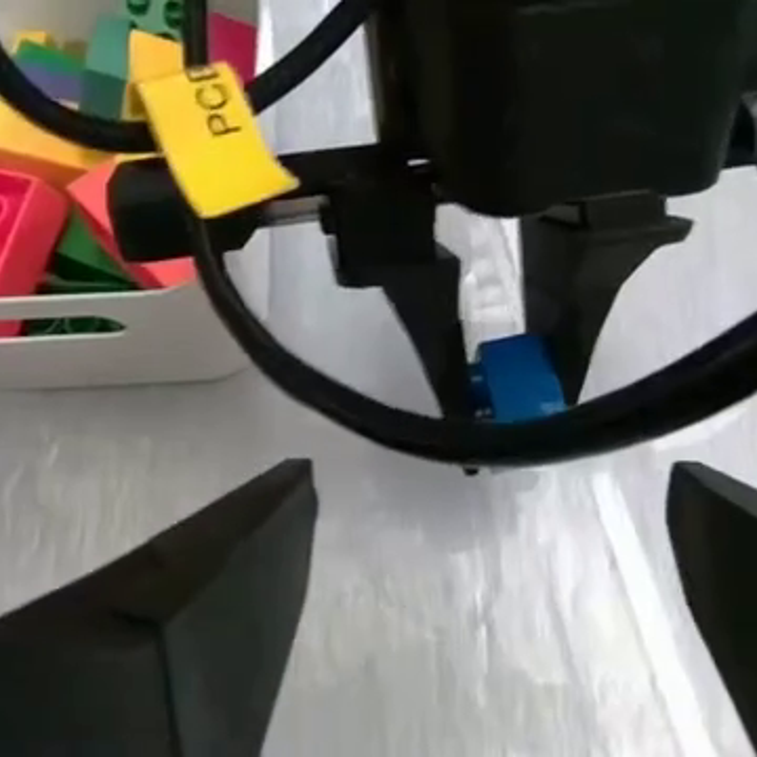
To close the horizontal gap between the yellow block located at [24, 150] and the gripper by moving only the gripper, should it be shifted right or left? Left
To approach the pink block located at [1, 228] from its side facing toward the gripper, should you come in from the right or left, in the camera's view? Right
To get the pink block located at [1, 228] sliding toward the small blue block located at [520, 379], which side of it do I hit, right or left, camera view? Left
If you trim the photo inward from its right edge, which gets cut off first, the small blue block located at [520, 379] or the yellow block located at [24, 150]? The small blue block
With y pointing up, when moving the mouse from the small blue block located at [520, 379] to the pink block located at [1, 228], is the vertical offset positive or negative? Positive
